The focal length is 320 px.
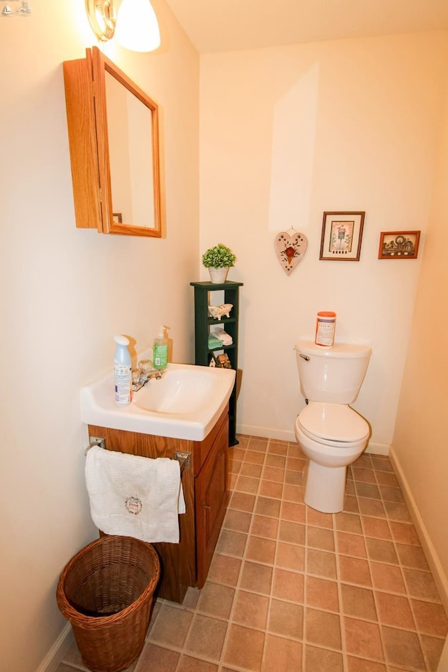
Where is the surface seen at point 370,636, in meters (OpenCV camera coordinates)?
(0.57, 1.16, 1.23)

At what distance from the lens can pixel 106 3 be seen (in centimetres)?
106

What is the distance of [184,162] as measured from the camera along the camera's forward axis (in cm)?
190

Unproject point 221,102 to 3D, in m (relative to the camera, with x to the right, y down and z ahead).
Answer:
(-0.02, -1.50, 2.02)

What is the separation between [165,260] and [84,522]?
1.25 m

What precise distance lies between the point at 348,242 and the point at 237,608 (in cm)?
199

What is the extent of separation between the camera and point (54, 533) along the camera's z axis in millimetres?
1084

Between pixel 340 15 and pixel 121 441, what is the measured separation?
2293mm

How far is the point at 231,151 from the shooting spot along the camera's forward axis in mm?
2070

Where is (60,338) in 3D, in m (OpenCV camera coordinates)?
(-0.53, 0.01, 1.03)

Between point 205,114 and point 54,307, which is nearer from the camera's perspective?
point 54,307

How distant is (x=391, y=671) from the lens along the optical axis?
1.13 m

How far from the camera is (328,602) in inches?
53.1

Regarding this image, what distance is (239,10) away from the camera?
1587 mm

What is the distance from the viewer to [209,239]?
2238 millimetres

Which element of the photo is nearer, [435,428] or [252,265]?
[435,428]

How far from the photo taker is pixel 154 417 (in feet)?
3.64

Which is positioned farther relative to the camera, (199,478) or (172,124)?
(172,124)

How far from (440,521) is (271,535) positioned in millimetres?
795

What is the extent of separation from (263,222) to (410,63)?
1144 mm

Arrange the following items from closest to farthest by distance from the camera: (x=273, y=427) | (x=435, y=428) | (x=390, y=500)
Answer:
1. (x=435, y=428)
2. (x=390, y=500)
3. (x=273, y=427)

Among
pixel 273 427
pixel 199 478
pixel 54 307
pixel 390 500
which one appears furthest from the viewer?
pixel 273 427

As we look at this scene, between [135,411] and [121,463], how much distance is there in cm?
18
